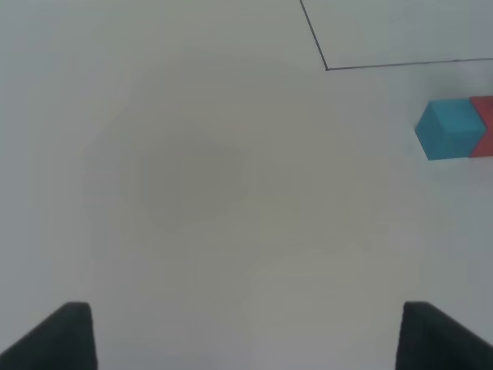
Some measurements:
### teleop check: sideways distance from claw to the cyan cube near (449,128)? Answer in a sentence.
In the left-right direction, the cyan cube near (449,128) is displaced from the claw by 18.5 cm right.

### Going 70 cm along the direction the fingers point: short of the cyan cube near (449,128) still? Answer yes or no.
no

